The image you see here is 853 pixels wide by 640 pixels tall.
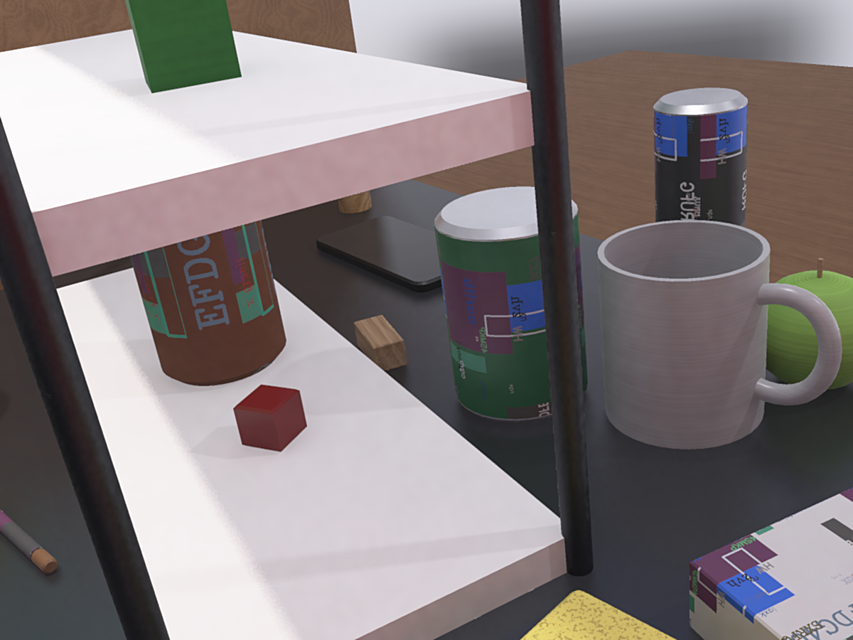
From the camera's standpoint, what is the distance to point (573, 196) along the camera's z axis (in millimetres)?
3623

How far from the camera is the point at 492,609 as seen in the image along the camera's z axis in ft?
1.174

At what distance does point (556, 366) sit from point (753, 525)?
0.420 feet

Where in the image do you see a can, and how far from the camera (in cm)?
(499,304), 44.7 cm

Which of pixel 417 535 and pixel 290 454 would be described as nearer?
pixel 417 535

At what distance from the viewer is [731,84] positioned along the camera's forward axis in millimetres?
5077

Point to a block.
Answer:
(270, 417)

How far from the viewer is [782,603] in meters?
0.299

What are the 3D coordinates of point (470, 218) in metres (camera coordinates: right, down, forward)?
(0.022, -0.051, 0.453)

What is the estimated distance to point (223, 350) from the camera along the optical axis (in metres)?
0.511

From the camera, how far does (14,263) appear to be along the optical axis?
22.6 centimetres

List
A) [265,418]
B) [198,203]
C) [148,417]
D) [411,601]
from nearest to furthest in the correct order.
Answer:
[198,203], [411,601], [265,418], [148,417]

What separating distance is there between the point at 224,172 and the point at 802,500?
11.39 inches

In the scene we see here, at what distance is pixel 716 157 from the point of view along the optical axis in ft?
1.686

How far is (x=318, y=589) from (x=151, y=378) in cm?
23.7

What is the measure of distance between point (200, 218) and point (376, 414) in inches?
9.32

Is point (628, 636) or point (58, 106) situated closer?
point (628, 636)

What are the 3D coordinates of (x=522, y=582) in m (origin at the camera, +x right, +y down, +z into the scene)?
(0.039, 0.105, 0.361)

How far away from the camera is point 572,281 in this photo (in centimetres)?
31.5
